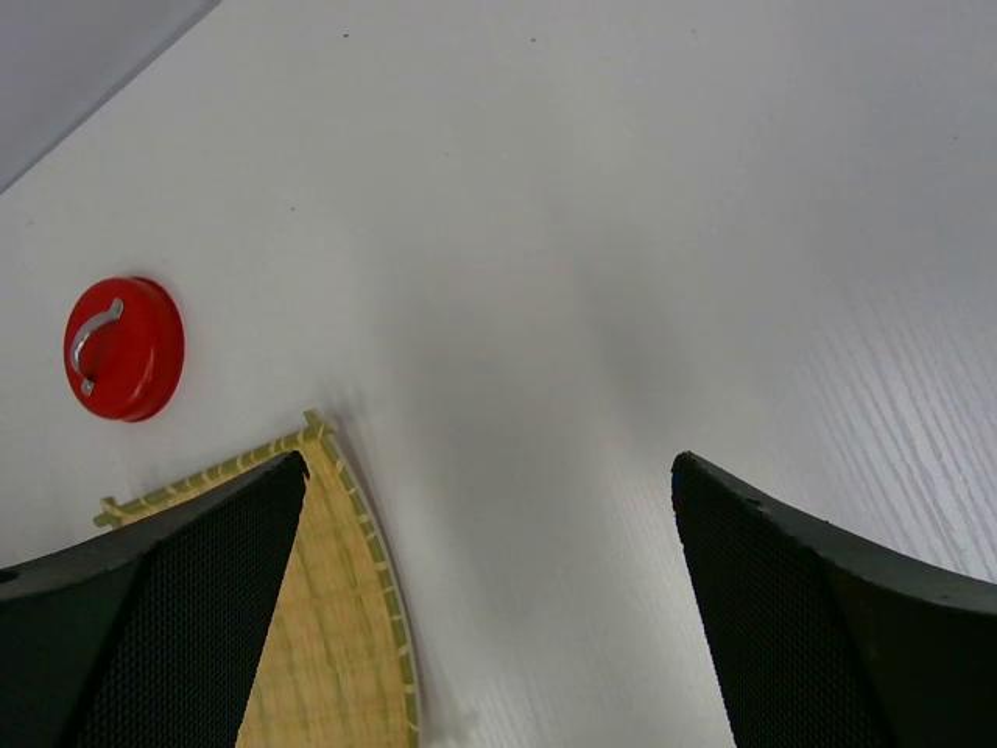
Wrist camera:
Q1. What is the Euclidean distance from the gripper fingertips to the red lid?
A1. That's about 15 inches.

